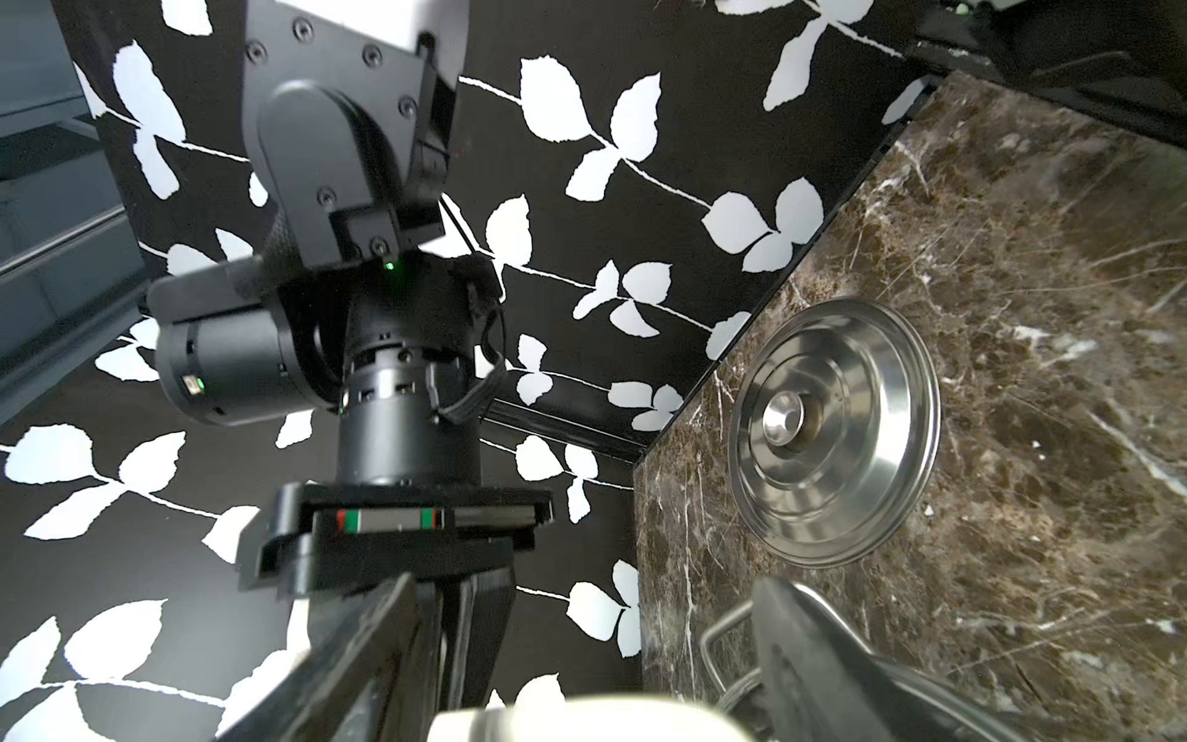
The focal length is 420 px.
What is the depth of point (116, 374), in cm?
65.2
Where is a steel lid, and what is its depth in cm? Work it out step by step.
Location: (834, 426)
Edge pixels: (790, 561), (879, 304)
Apparent size = sqrt((879 - 790)**2 + (561 - 304)**2) = 272 px
Physical size ~ 25.3 cm
Depth = focal length * physical size / apparent size = 420 * 25.3 / 272 = 39.1 cm
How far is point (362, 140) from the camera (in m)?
0.138
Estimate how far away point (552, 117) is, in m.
0.528
